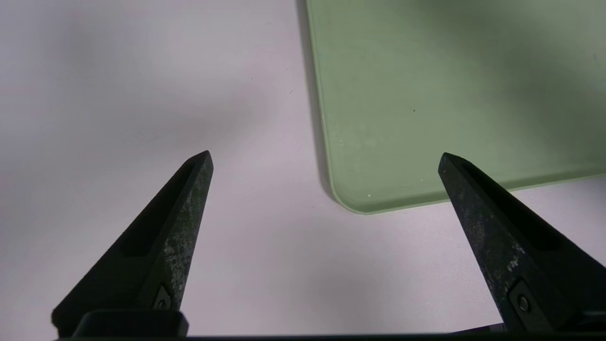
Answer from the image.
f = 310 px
point (364, 152) camera depth = 11in
distance camera to the bare green tray at pixel (426, 95) = 11in
distance camera to point (148, 185) = 11in
depth to point (228, 35) = 10in
distance camera to point (387, 142) = 11in
straight-line distance point (228, 35) to the bare green tray at pixel (426, 95) = 7in
point (394, 122) depth value = 11in
